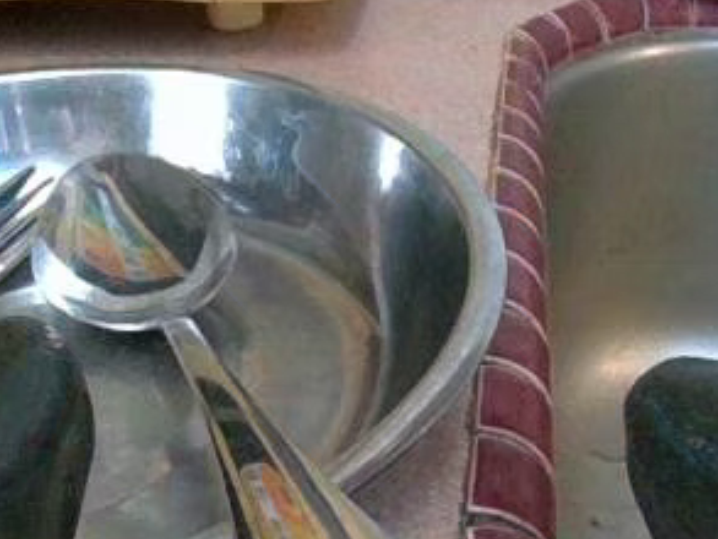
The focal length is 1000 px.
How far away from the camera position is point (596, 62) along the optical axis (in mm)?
339

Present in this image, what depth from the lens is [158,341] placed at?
0.181 metres

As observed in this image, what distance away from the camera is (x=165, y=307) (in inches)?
7.00

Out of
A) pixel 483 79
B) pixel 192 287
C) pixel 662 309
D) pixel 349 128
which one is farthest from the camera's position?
pixel 662 309

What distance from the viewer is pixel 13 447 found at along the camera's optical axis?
0.253 ft

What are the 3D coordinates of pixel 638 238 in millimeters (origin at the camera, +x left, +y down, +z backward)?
(-104, -11, -374)

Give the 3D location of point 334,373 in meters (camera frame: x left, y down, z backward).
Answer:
(0.004, 0.019, -0.175)

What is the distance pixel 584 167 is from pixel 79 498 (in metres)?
0.275

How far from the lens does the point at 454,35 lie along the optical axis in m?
0.327

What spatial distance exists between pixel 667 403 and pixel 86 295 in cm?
11.7

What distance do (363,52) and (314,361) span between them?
0.522 feet

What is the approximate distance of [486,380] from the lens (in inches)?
7.13

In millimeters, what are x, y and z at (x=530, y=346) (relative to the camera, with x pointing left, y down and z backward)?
(-34, 16, -195)

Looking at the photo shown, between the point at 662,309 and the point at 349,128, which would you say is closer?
the point at 349,128

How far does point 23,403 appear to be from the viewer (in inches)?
3.33

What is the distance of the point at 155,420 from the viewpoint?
0.547 feet

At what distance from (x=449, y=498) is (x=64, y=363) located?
0.079 metres

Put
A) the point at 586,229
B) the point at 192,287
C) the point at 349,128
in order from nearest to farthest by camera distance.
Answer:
the point at 192,287 < the point at 349,128 < the point at 586,229

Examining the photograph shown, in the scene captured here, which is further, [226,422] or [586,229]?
[586,229]

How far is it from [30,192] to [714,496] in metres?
0.165

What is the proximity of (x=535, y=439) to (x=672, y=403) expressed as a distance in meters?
0.079

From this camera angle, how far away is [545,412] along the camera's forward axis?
182mm
